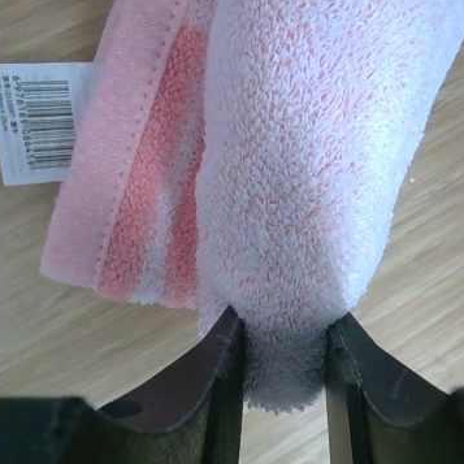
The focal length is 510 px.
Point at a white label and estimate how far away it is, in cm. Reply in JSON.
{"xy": [38, 102], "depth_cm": 13.7}
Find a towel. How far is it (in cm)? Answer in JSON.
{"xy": [241, 187], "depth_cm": 11.5}
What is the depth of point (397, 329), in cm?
20.9
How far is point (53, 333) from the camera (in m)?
0.16
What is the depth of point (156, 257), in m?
0.14
